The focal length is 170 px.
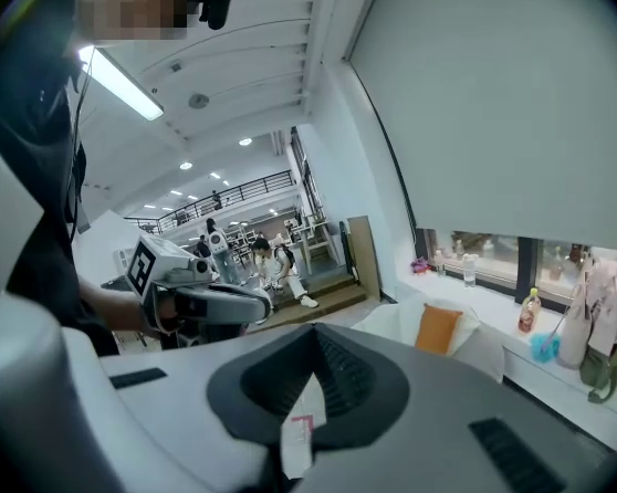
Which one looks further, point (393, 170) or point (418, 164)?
point (393, 170)

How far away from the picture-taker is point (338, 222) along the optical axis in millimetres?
2730

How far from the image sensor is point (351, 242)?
2.392 m

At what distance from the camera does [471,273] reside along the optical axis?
819mm

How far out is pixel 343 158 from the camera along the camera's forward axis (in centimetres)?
174.5

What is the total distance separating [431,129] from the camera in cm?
76.6

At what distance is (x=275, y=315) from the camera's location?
2147 millimetres

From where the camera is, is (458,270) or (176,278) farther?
(458,270)

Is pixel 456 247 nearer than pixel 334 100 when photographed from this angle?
Yes

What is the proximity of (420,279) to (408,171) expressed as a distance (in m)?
0.923

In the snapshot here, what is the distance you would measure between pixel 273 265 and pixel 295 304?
62.9 cm

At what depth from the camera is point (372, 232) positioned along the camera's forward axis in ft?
5.548

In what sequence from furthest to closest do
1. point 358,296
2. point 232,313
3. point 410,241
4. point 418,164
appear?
1. point 358,296
2. point 410,241
3. point 418,164
4. point 232,313

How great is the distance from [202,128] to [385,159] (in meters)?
2.607

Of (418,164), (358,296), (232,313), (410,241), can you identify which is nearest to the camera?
(232,313)

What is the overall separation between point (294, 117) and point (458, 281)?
2.984m

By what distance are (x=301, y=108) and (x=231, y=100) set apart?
1112 mm

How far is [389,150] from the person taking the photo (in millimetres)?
1287

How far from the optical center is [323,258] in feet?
10.922

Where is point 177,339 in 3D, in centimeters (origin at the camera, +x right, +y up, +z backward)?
(-15.8, -11.2, -15.8)

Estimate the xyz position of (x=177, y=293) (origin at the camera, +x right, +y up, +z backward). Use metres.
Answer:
(-0.149, -0.053, -0.161)

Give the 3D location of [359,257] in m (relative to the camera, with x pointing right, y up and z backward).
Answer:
(0.694, -0.144, -2.185)

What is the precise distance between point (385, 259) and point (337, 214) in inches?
51.81
